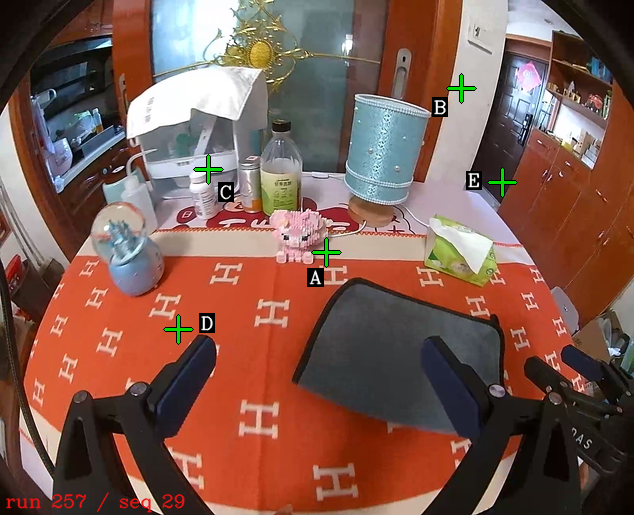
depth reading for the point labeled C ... 45.7 cm
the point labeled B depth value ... 43.1 cm
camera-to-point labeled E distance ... 209.4 cm
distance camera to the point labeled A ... 42.5 cm
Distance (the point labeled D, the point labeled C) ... 33.8 cm
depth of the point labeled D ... 30.4 cm
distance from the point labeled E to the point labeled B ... 250.1 cm
